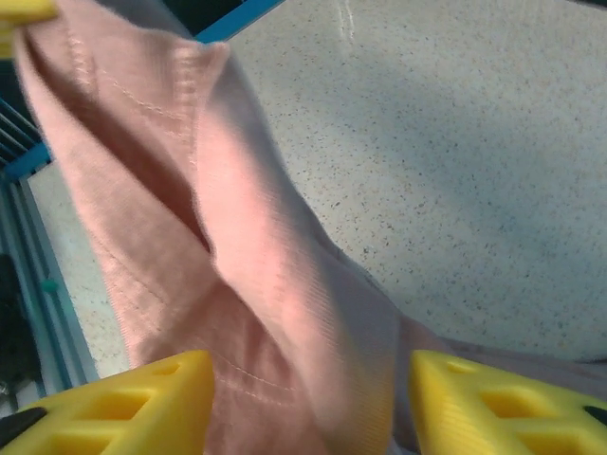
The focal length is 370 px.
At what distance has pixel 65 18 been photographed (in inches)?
3.15

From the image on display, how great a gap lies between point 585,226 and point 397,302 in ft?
0.58

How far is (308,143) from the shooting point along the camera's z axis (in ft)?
1.48

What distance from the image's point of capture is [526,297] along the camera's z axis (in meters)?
0.30

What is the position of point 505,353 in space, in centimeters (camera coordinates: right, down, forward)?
(15.5, 9.4, 28.4)

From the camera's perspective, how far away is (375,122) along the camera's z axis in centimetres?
44.1

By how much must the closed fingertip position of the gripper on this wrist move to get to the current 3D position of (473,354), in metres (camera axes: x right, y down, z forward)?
(0.130, 0.061, 0.194)

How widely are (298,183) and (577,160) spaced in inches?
10.97

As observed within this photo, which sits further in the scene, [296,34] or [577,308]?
[296,34]

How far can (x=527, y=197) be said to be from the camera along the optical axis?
345 mm

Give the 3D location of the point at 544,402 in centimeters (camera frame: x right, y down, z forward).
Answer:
(4.4, 3.1, 6.7)

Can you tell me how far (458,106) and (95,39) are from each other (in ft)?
1.37

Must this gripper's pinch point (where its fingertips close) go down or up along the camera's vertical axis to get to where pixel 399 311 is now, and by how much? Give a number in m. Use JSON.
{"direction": "down", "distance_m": 0.034}

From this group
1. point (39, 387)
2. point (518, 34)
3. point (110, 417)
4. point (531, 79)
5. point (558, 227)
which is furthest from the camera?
point (518, 34)

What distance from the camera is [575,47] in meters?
0.42

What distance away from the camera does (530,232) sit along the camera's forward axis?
32.8 centimetres

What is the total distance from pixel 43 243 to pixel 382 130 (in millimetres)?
459

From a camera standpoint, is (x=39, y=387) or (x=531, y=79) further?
(x=531, y=79)

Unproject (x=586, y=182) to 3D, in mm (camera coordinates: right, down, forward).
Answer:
(260, -45, 339)

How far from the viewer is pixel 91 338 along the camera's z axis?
15.26 inches

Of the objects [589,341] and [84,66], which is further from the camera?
[589,341]

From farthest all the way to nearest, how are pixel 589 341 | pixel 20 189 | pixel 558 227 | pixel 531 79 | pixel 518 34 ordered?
pixel 20 189 → pixel 518 34 → pixel 531 79 → pixel 558 227 → pixel 589 341

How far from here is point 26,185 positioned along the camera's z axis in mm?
562

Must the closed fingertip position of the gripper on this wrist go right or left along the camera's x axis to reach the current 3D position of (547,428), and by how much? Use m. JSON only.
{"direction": "right", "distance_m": 0.037}

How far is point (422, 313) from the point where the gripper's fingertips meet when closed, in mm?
248

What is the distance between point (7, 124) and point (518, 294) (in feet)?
2.42

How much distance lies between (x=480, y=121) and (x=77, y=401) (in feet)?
1.43
